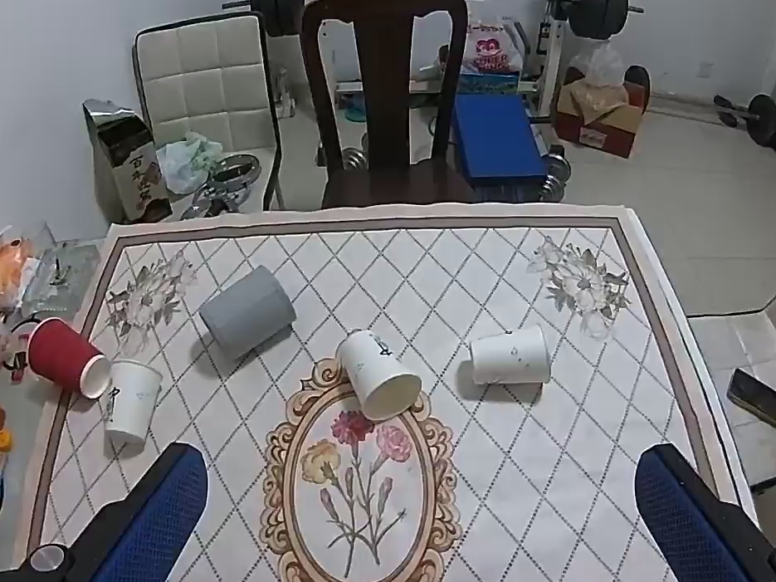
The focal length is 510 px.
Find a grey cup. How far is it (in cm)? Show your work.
Pixel: (247, 311)
Endpoints: (230, 286), (266, 339)
Size in the image = √((266 − 230)² + (339 − 286)²) = 64 px
Physical size ≈ 7.8 cm
Depth = focal length × physical size ÷ size in the image = 510 × 7.8 ÷ 64 = 62.2 cm
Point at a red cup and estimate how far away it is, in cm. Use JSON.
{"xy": [62, 357], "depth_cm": 53.6}
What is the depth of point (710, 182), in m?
2.099
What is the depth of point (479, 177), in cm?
168.5
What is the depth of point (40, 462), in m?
0.509
